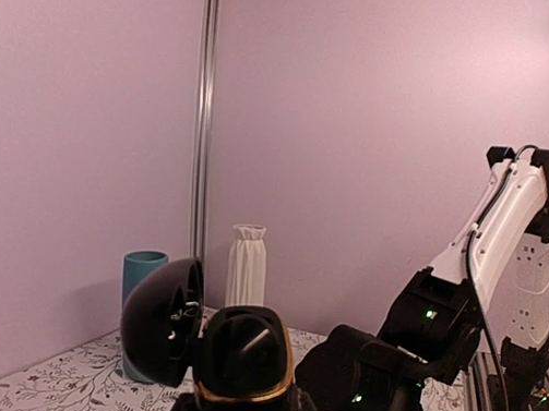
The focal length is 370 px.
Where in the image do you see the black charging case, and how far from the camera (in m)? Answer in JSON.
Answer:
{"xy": [243, 384], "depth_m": 0.066}

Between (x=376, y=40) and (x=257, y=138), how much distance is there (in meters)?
0.370

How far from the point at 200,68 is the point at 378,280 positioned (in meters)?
0.688

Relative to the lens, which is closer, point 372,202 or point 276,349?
point 276,349

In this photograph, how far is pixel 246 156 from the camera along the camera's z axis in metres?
0.916

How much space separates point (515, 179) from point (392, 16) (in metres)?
0.567

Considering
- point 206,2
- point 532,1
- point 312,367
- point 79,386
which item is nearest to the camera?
point 312,367

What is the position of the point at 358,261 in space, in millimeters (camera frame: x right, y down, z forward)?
(190, 124, 820)

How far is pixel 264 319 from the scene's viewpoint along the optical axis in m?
0.076

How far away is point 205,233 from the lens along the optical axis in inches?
38.49

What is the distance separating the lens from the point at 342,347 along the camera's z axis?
258 millimetres

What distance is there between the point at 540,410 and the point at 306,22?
3.109 feet

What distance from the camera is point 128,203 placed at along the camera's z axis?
2.435 ft

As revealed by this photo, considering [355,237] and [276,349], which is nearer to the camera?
[276,349]

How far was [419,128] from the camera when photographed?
750mm

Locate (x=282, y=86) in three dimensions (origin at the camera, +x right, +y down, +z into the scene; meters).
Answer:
(0.021, -0.285, 0.865)

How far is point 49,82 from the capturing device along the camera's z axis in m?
0.526

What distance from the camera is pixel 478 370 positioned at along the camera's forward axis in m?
0.639
